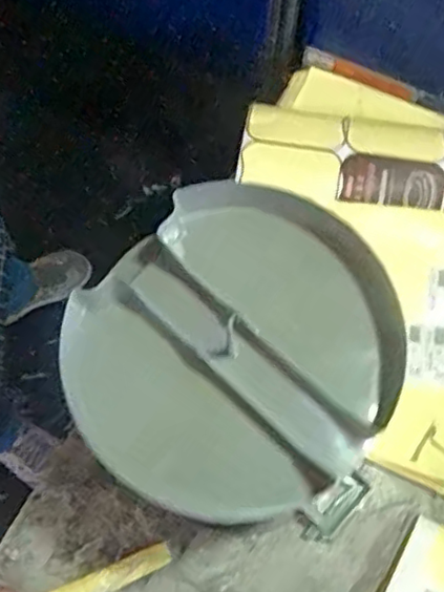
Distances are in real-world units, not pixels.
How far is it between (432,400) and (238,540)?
23.3 centimetres

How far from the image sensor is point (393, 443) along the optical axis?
637 mm

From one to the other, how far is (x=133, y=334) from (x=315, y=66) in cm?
47.6

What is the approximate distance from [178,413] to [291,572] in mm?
280

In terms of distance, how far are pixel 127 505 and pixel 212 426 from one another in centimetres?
25.6

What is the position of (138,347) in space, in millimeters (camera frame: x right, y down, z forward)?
(-55, 34, 433)

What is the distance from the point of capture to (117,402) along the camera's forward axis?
407 mm

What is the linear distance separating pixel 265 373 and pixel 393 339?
0.084 meters

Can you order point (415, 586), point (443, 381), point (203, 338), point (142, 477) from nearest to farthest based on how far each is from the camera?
point (142, 477) → point (203, 338) → point (415, 586) → point (443, 381)

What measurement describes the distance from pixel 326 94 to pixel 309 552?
1.671ft

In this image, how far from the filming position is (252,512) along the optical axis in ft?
1.266

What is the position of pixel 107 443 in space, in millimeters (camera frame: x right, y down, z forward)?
(-68, 87, 389)

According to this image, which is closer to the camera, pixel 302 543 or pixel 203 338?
pixel 203 338

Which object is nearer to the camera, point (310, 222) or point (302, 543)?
point (310, 222)

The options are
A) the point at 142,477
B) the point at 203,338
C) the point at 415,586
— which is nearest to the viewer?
the point at 142,477

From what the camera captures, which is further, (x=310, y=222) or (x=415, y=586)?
(x=415, y=586)

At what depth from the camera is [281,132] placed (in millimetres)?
723

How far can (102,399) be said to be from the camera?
40.5cm

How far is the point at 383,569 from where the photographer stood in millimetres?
606

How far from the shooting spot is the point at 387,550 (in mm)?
614

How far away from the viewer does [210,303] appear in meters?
0.448

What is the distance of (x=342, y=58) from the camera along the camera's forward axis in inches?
29.90

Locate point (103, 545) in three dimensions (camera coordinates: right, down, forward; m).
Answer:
(-0.112, 0.236, 0.618)
